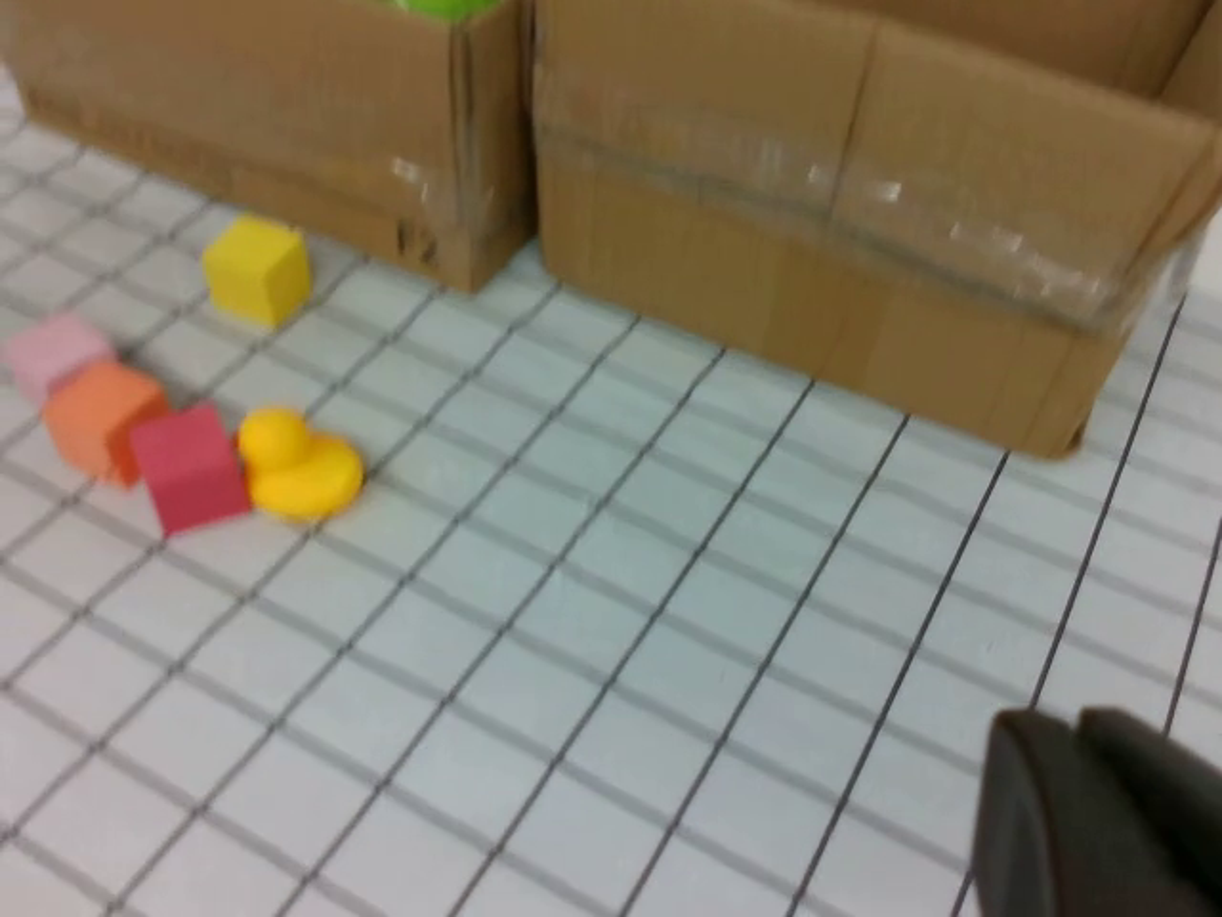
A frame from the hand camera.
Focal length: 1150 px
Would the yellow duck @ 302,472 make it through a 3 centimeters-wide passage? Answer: no
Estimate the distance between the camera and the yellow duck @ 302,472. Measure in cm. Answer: approximately 47.4 centimeters
